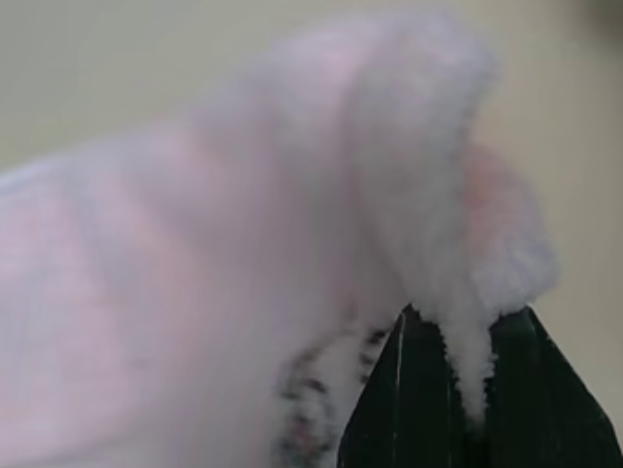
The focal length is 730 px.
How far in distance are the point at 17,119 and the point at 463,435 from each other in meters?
0.191

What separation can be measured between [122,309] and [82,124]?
0.068 meters

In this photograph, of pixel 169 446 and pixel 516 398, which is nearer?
pixel 516 398

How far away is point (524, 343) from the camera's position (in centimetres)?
10.3

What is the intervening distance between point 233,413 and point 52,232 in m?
0.072

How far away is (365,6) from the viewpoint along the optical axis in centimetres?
19.5

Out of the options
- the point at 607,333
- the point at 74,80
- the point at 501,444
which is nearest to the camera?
the point at 501,444

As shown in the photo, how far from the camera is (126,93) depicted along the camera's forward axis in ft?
0.725

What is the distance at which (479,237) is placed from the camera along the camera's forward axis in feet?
0.400

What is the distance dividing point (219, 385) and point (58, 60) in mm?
122

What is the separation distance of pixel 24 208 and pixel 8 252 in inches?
0.50

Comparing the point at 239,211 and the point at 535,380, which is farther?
the point at 239,211

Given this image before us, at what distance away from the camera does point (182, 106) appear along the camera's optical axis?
213 mm

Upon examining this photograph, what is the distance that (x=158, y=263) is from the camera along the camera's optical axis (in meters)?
0.185

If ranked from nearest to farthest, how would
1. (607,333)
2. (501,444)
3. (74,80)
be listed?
(501,444) < (607,333) < (74,80)

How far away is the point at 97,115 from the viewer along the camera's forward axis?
22.4cm

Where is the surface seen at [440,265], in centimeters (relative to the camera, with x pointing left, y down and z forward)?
(-2.1, 0.5, 11.8)

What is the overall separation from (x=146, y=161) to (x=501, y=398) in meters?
0.123

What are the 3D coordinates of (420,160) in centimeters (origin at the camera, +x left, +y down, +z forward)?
(-2.0, -1.3, 13.0)

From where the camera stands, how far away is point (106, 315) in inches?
7.42

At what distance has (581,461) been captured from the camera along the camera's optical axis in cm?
8.1

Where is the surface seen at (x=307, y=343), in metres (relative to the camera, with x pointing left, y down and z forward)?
(0.001, 0.024, 0.161)

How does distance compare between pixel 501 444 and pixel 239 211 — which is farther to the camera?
pixel 239 211
